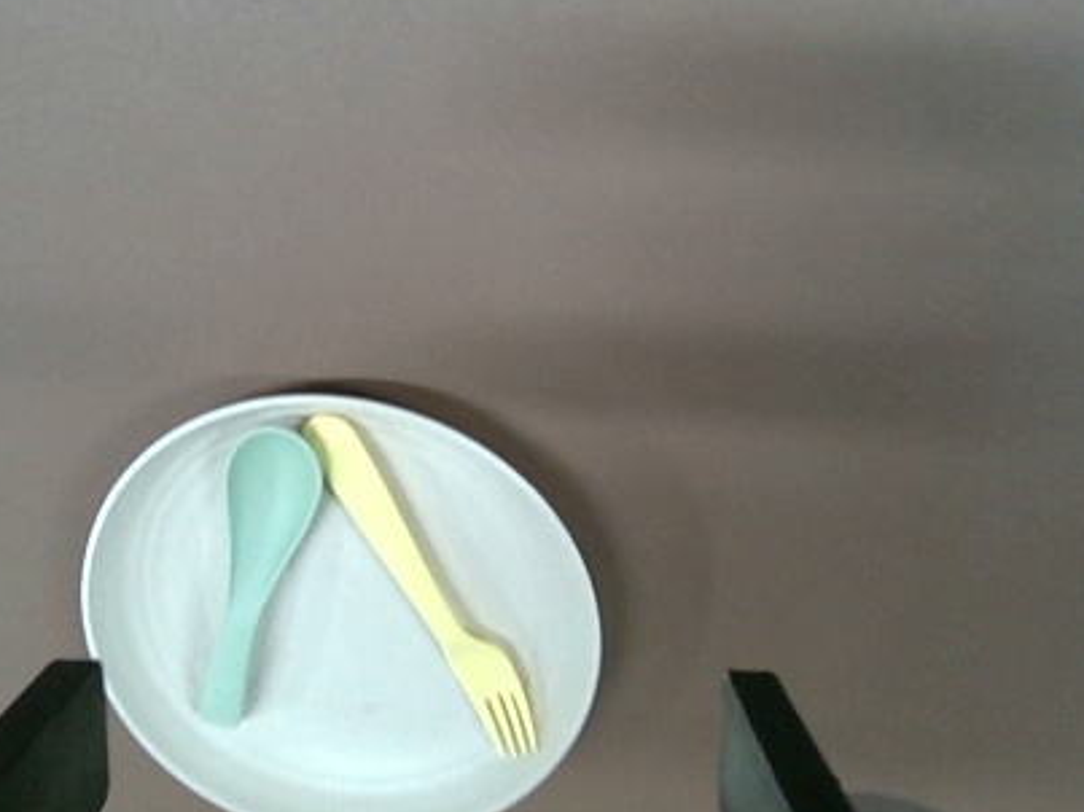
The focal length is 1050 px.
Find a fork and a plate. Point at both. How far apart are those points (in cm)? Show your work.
Fork: pixel (482, 665), depth: about 41.0 cm
Plate: pixel (361, 751), depth: about 43.6 cm
Offset in the image plane: about 6.8 cm
Depth offset = 43.6 - 41.0 = 2.6 cm
Total distance = sqrt(offset in the image plane^2 + depth offset^2) = sqrt(6.8^2 + 2.6^2) = 7.3 cm
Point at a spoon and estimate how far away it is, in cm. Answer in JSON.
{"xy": [273, 469], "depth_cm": 37.8}
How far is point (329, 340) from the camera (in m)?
0.381
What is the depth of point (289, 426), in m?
0.391
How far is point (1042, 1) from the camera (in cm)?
32.3
